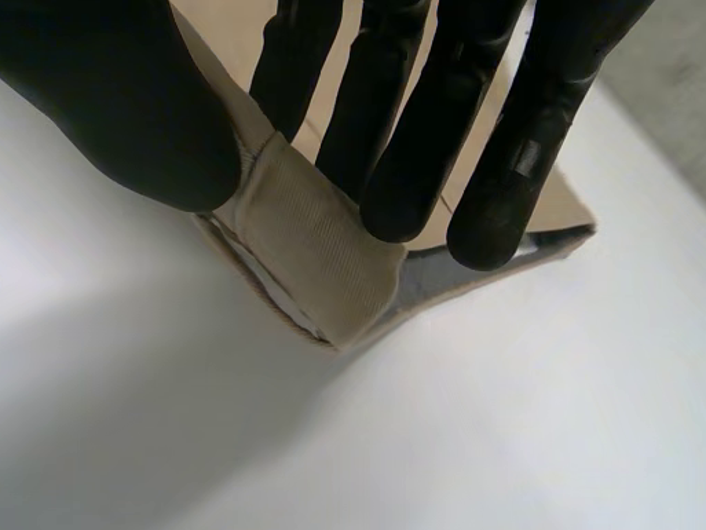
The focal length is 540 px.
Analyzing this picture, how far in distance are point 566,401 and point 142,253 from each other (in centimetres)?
24.0

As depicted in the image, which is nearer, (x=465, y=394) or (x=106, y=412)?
(x=106, y=412)

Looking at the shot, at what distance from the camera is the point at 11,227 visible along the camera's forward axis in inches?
7.56

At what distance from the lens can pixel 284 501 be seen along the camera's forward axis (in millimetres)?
196

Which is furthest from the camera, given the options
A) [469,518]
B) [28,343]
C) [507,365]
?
[507,365]

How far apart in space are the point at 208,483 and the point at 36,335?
7.8 cm

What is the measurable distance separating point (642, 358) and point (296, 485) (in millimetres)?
282

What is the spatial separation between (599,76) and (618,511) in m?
0.569

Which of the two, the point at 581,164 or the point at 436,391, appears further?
the point at 581,164

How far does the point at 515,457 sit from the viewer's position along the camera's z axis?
0.269 meters

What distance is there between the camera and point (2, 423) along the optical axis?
161 millimetres

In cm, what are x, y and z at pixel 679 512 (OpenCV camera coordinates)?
(18.1, 13.8, 31.6)

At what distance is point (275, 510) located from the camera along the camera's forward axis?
0.193 meters

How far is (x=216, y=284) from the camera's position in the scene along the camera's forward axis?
22.6 cm

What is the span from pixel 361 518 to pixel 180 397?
0.083m

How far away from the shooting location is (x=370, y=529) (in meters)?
0.210

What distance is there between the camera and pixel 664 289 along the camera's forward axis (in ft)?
1.507

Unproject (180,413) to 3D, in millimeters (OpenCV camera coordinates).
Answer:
(-62, 53, 192)

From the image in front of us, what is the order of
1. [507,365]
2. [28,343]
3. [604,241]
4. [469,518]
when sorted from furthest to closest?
[604,241], [507,365], [469,518], [28,343]

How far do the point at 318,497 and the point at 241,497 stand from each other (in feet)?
0.101

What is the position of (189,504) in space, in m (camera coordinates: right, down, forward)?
(-0.055, 0.080, 0.178)

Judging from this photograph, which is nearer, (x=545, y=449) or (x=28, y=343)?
(x=28, y=343)

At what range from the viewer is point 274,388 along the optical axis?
0.217 meters
